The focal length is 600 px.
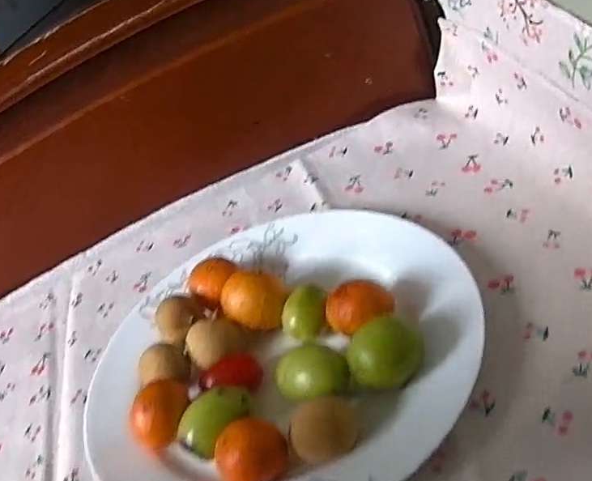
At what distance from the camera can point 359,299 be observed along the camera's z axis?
265mm

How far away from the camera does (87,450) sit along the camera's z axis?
0.27 meters

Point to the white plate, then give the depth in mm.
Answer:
(453, 278), 277 mm

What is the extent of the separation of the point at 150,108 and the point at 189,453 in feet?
0.79

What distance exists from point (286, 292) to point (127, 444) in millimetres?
107

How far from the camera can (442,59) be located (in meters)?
0.40

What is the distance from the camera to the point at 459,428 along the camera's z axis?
229 mm

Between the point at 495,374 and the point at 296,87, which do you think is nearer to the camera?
the point at 495,374

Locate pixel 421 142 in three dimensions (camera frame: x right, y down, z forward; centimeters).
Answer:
(8.5, -6.8, 40.1)

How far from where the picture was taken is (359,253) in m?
0.32

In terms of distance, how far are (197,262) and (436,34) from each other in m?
0.24

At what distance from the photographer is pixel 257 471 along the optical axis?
0.22m

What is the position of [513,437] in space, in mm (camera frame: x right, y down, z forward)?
(86, 73, 216)

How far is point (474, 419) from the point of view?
0.23 metres

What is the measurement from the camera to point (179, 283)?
1.152ft

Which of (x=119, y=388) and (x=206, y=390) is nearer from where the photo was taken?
(x=206, y=390)

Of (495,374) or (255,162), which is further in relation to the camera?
(255,162)

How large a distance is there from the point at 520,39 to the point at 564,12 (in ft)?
0.17
